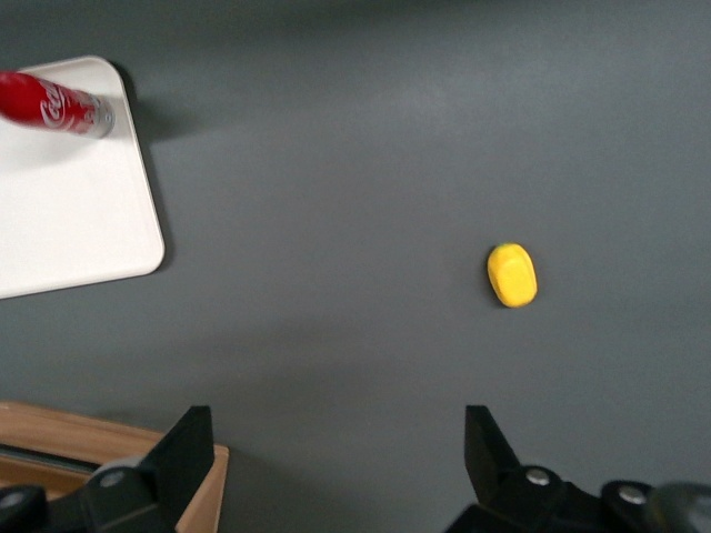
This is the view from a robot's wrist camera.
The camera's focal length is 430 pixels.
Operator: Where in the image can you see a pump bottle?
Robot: Pump bottle not found
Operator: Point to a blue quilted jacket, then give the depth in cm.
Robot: Not in frame
